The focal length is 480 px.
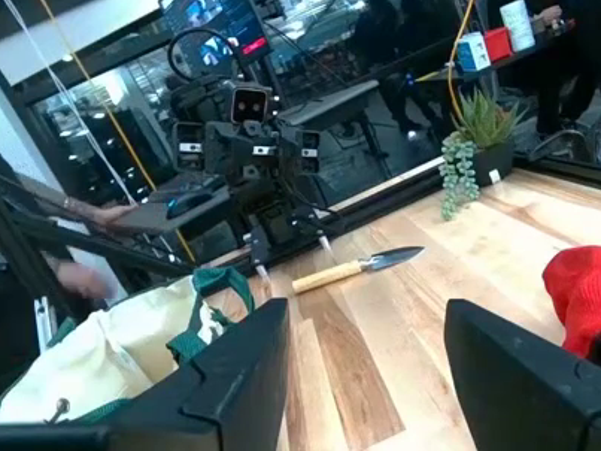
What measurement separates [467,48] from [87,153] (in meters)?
2.805

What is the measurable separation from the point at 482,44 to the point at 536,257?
203.5cm

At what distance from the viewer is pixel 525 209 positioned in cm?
56.8

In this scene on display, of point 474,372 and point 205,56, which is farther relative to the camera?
point 205,56

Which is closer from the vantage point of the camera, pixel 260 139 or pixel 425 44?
pixel 260 139

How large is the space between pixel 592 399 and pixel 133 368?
1.280 ft

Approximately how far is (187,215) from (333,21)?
272.3 cm

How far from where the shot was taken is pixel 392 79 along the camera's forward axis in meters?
3.474

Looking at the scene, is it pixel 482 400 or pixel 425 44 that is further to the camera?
pixel 425 44

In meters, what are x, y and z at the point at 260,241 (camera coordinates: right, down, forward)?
(-0.066, 0.026, 0.818)

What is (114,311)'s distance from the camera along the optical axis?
398 mm

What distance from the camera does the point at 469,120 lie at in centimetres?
66.4

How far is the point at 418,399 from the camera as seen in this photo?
14.08 inches

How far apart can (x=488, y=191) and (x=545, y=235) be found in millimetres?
181

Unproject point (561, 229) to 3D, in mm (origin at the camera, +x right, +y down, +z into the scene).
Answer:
(273, 4, 488)

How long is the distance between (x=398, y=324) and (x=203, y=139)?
297 mm

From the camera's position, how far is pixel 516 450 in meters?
0.073

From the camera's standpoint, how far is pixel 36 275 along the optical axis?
73.6 centimetres

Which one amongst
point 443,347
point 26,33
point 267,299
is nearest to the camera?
point 443,347

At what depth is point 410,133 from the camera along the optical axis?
3.548 metres

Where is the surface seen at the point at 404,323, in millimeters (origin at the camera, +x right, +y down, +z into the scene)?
(101, 94, 461)

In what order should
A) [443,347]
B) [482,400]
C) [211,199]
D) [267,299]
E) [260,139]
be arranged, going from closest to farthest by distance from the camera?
[482,400], [443,347], [260,139], [267,299], [211,199]

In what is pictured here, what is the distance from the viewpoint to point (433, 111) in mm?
3412
